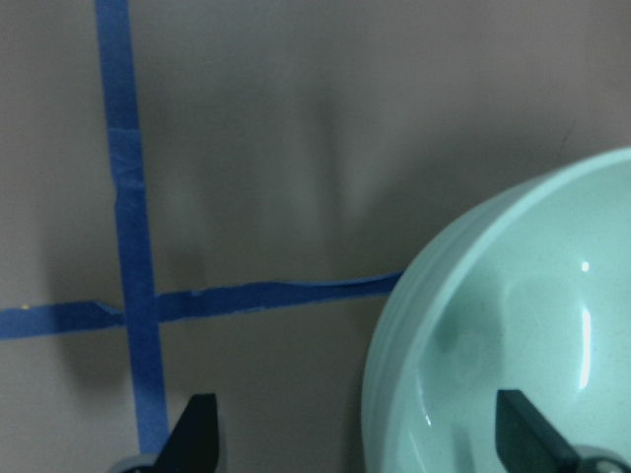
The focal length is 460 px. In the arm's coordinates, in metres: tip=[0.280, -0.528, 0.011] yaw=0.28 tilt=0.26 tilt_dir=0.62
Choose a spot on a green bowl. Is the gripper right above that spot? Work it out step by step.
Green bowl: at (514, 301)
Spot straight below the gripper: (342, 389)
Offset right in the image ≈ 0.068 m
Offset up in the image ≈ 0.031 m
Image right, in the arm's axes = (cos(yaw), sin(yaw)) = (cos(0.28), sin(0.28)) = (0.961, 0.276)
Image up, in the arm's axes = (-sin(yaw), cos(yaw)) = (-0.276, 0.961)
Move = offset right × image right + offset up × image up = 0.068 × (0.961, 0.276) + 0.031 × (-0.276, 0.961) = (0.057, 0.049) m
New position = tip + move = (0.280, -0.528) + (0.057, 0.049) = (0.337, -0.479) m
Length of the move = √(0.057² + 0.049²) = 0.075 m
Lined up (within 0.02 m)? 0.075 ≥ 0.02, so no
